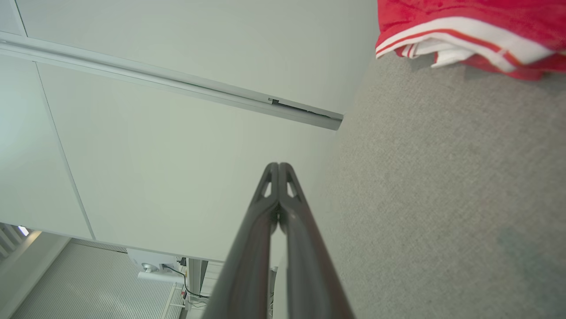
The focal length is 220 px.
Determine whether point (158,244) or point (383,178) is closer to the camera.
point (383,178)

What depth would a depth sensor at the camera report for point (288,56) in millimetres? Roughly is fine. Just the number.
632

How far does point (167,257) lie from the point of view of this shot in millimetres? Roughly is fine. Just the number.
1190

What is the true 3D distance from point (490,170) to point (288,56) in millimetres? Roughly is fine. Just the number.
589

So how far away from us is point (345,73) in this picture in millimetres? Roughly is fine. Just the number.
656

